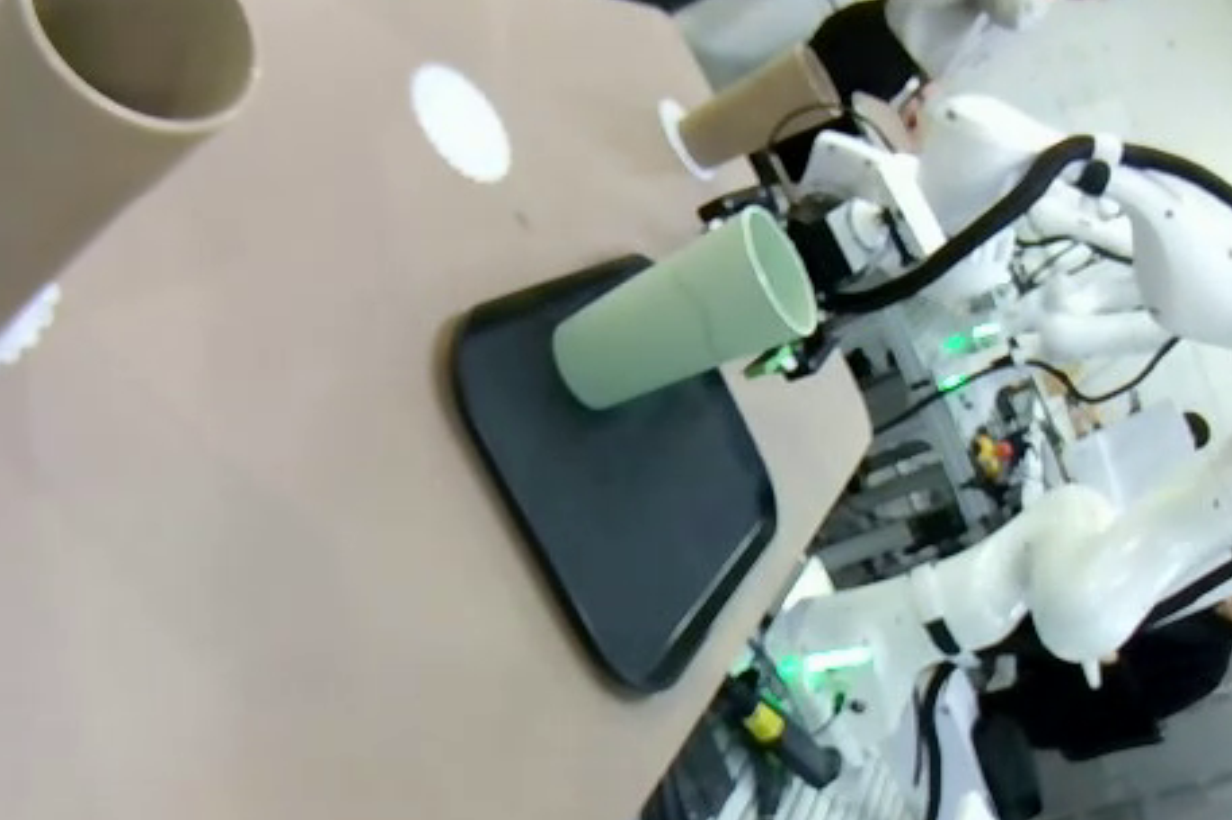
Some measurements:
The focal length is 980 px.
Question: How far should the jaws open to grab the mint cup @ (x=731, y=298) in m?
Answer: Looks like 0.071 m.

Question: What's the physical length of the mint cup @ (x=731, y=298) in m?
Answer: About 0.174 m, I think.

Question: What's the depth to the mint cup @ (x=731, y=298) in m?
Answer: It's roughly 0.568 m from the lens.

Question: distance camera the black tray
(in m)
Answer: It's roughly 0.681 m from the lens.

